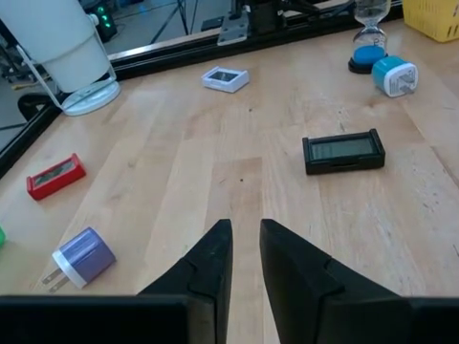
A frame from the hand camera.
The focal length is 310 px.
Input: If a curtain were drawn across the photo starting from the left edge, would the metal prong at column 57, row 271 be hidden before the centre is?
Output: Yes
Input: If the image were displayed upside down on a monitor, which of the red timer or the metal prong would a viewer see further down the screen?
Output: The red timer
